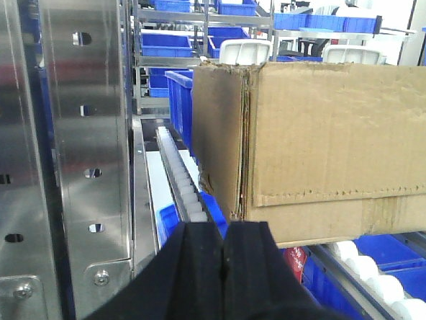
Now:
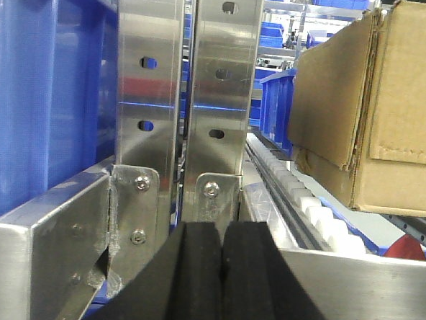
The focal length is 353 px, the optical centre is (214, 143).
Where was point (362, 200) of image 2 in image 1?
hidden
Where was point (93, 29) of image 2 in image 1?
out of view
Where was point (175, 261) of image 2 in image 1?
on the gripper
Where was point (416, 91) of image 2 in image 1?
[287, 142]
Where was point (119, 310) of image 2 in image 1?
on the gripper
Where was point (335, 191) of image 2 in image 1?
hidden
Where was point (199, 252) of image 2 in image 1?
on the gripper
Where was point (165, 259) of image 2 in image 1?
on the gripper
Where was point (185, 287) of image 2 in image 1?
on the gripper
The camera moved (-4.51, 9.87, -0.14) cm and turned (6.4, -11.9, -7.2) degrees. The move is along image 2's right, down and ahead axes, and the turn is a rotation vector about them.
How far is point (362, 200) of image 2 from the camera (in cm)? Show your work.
In image 1: hidden, so can't triangulate
Estimated depth ≈ 34.8 cm
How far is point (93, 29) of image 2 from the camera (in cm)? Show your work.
In image 1: out of view, so can't triangulate
Estimated depth ≈ 29.7 cm
